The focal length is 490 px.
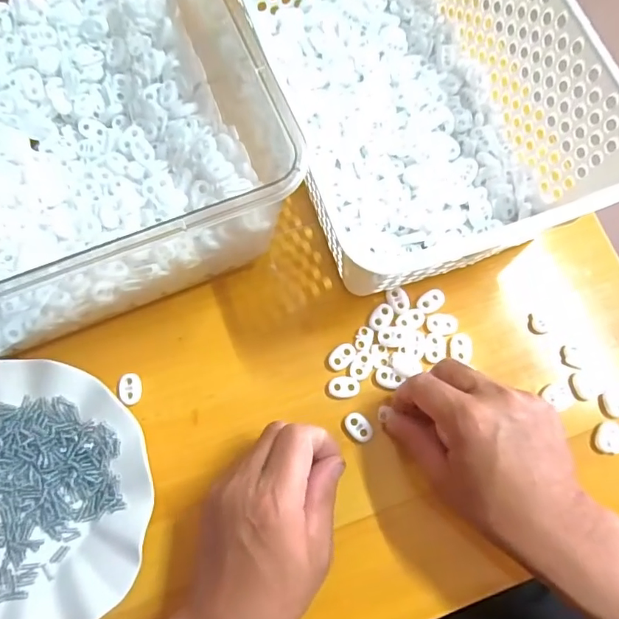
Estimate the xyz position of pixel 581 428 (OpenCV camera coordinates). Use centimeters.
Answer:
(20.1, 8.8, 36.2)

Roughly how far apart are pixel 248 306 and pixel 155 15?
0.245m

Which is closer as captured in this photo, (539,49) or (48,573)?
(48,573)

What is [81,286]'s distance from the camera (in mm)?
321

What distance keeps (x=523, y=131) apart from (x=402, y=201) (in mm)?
113

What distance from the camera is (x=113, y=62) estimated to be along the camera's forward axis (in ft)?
1.272

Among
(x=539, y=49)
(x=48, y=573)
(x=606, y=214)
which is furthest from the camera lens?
(x=606, y=214)

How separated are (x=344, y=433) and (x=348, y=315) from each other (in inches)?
3.50

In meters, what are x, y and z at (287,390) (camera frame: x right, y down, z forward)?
(-0.016, 0.060, 0.364)

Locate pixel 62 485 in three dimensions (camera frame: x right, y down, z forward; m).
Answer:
(-0.167, 0.120, 0.331)

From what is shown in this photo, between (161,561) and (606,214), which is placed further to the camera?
(606,214)

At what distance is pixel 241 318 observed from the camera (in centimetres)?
37.6

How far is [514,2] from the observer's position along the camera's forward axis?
36.1cm

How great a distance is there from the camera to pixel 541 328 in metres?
0.376

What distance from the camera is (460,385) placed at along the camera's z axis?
30.9cm

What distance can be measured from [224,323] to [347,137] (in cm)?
17.8

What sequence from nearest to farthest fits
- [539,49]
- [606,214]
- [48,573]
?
[48,573], [539,49], [606,214]

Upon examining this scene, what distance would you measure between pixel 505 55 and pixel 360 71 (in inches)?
4.50

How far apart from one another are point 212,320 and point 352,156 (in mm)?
172

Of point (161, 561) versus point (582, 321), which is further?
point (582, 321)

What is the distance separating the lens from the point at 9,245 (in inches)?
13.17

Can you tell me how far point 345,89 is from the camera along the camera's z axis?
0.405 meters

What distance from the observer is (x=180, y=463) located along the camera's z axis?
1.132ft
